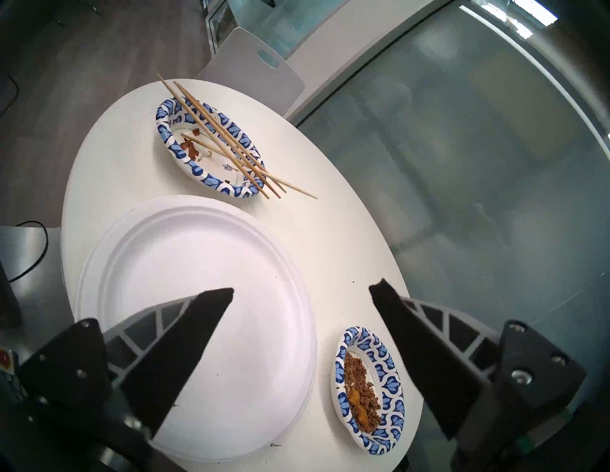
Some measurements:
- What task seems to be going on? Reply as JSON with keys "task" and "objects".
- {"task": "clearing or handling used tableware on a table", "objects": ["white plate", "patterned bowls", "wooden skewers", "food remains"]}
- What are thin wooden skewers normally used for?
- They are normally used to hold pieces of food together for cooking or eating.
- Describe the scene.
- A black two-fingered gripper is held over a white table with a large white plate on it. Two blue-and-white patterned oval bowls sit nearby, one with wooden skewers resting across it and the other holding brown food. A grey floor, a light chair and glass panels are visible around the table.
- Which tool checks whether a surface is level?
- A spirit level
- The point at (362, 53) vs the white plates at (213, 266), which is nearer the lens?
- In the comparison between the point at (362, 53) and the white plates at (213, 266), the closer to the camera is the white plates at (213, 266).
- Compute the norm of the vector from the white plates at (213, 266) to the point at (382, 13). Round it.
- The real-world distance between the white plates at (213, 266) and the point at (382, 13) is approximately 1.50 metres.
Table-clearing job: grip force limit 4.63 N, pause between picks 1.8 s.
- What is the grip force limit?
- 4.63 N
